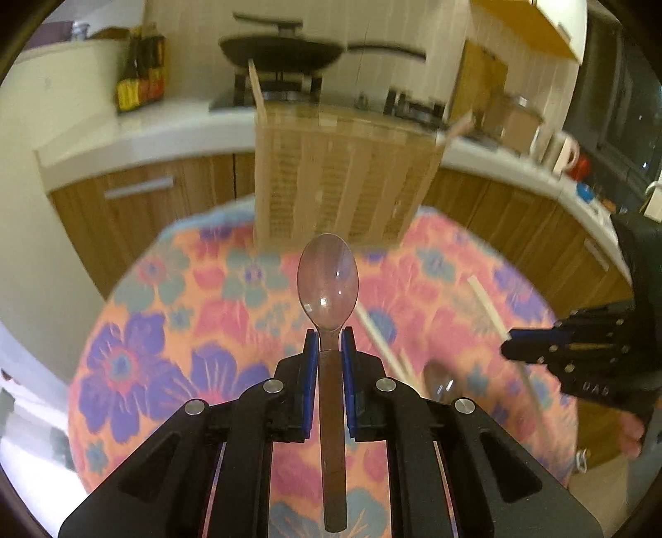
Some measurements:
| 3D distance between pixel (515, 295) and pixel (256, 350) (millimeters) | 352 |
| 3D distance between pixel (228, 109) and pixel (195, 275) (millimeters) | 313 |
| 3D distance between pixel (468, 121) and pixel (363, 238) (millimeters) | 173 |
| pixel (158, 106) depth from viewpoint (millimeters) | 457 |
| more distant: pixel (195, 275) or pixel (256, 350) | pixel (195, 275) |
| viewer distance to pixel (228, 109) (millimeters) | 350 |
